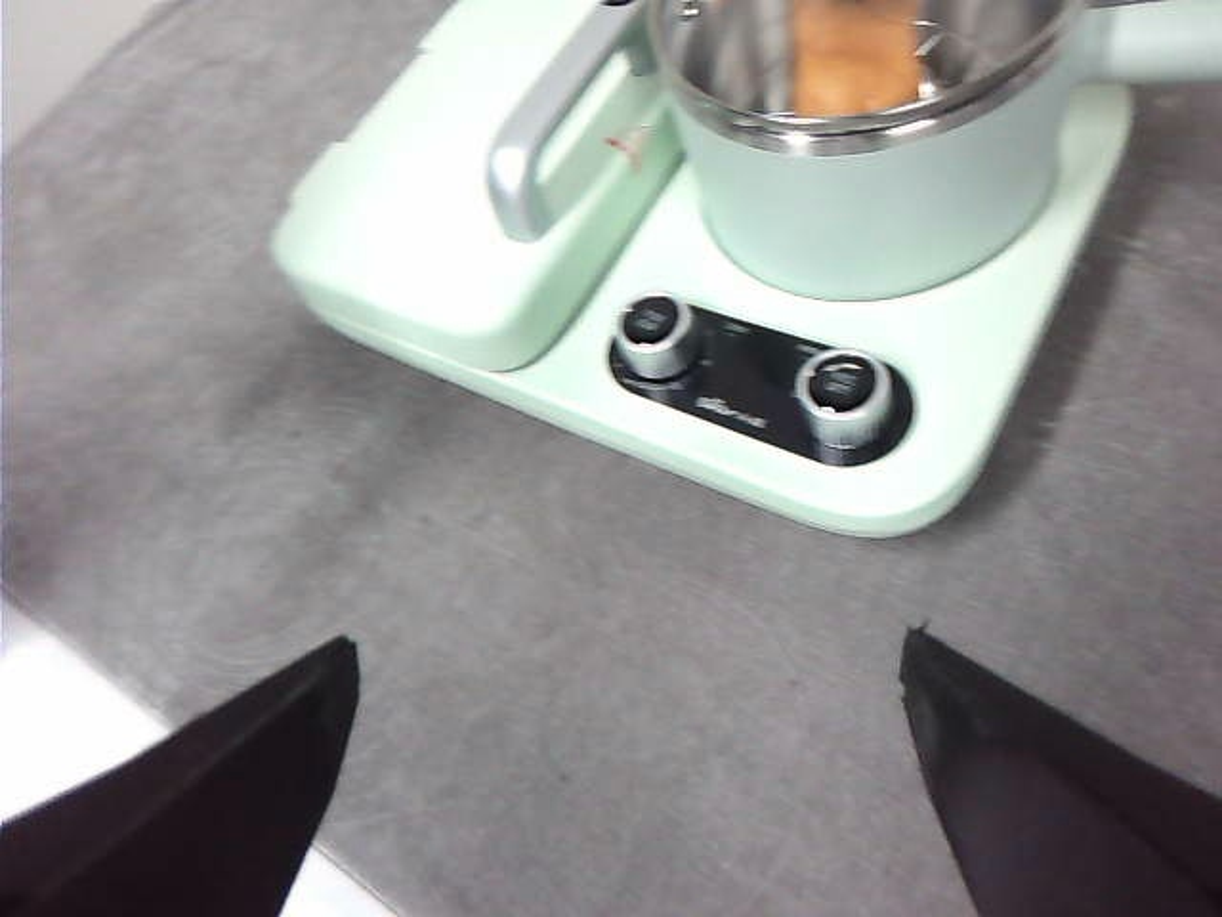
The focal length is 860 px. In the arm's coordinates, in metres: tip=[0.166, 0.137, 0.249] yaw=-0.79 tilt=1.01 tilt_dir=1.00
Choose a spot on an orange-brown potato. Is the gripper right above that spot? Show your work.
Orange-brown potato: at (854, 58)
Going straight down, the gripper lands at: (838, 895)
Gap right in the image: about 0.058 m
Gap up in the image: about 0.257 m
Image right, in the arm's axes = (cos(yaw), sin(yaw)) = (cos(-0.79), sin(-0.79)) = (0.704, -0.710)
Image up, in the arm's axes = (-sin(yaw), cos(yaw)) = (0.710, 0.704)
Move = gap right * image right + gap up * image up = 0.058 * (0.704, -0.710) + 0.257 * (0.710, 0.704) = (0.223, 0.140) m
Target = tip + move = (0.166, 0.137) + (0.223, 0.140) = (0.389, 0.277) m
Distance to move = sqrt(0.223^2 + 0.140^2) = 0.263 m
Lined up (within 0.02 m)? 0.263 >= 0.02, so no
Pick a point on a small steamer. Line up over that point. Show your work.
Small steamer: at (879, 201)
Going straight down, the gripper lands at: (838, 895)
Gap right in the image: about 0.056 m
Gap up in the image: about 0.212 m
Image right, in the arm's axes = (cos(yaw), sin(yaw)) = (cos(-0.79), sin(-0.79)) = (0.704, -0.710)
Image up, in the arm's axes = (-sin(yaw), cos(yaw)) = (0.710, 0.704)
Move = gap right * image right + gap up * image up = 0.056 * (0.704, -0.710) + 0.212 * (0.710, 0.704) = (0.190, 0.109) m
Target = tip + move = (0.166, 0.137) + (0.190, 0.109) = (0.356, 0.246) m
Distance to move = sqrt(0.190^2 + 0.109^2) = 0.219 m
Already lined up (within 0.02 m)? 0.219 >= 0.02, so no
